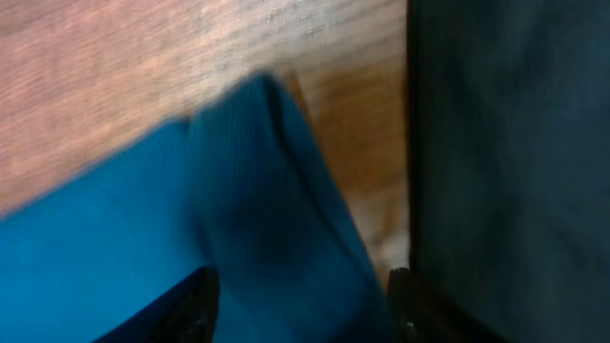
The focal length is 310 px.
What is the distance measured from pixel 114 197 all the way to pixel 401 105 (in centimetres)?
10.2

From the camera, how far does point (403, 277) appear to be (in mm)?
83

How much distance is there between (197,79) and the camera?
0.320ft

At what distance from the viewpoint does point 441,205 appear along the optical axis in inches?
3.96

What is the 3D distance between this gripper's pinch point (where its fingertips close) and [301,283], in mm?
20

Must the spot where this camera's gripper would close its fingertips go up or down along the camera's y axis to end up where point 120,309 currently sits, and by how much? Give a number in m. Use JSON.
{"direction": "down", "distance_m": 0.019}

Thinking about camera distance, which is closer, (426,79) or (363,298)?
(426,79)

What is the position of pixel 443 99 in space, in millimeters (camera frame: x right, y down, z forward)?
(42, -21, 92)

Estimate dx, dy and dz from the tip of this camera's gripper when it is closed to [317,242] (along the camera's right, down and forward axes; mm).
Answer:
(6, -9, 15)

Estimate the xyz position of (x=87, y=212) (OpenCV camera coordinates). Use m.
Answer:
(-0.077, 0.015, 0.110)

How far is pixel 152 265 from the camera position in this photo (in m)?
0.114

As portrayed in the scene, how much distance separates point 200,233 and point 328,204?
47mm

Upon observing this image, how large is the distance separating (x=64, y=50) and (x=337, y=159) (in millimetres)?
94

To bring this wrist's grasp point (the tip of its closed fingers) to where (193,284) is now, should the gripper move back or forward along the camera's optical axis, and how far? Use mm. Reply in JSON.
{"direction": "back", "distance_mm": 17}

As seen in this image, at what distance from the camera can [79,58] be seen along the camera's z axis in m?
0.097

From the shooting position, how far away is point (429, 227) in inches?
4.09

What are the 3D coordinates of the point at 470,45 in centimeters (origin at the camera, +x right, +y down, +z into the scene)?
(4.8, -3.6, 8.7)

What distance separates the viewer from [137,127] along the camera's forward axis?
0.336 ft

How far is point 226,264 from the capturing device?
0.369ft

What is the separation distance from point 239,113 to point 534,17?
88mm

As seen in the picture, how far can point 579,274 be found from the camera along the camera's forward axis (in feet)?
0.336

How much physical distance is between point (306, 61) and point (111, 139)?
70 millimetres

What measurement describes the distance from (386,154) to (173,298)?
7.3 cm
